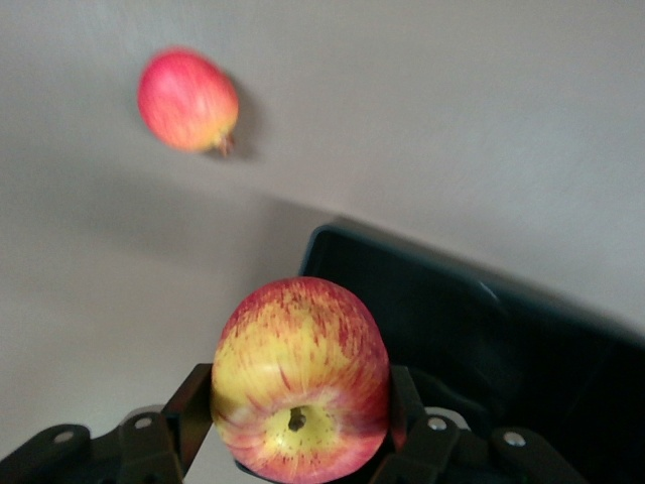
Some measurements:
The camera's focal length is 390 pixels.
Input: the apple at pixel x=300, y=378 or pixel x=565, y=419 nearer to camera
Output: The apple at pixel x=300, y=378 is in front.
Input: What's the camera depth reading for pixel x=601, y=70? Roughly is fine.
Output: Estimated at 0.35 m.
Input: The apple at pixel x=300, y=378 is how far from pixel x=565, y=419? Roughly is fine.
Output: Close to 0.45 m.
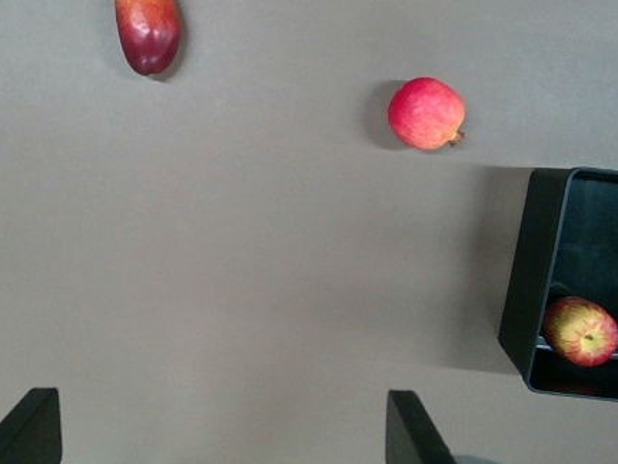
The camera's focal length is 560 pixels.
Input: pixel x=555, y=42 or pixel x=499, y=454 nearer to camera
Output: Pixel x=555, y=42 is in front.
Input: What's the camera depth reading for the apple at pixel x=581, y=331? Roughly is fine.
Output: Estimated at 0.65 m.
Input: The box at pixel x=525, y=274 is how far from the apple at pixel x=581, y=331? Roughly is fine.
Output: Close to 0.09 m.
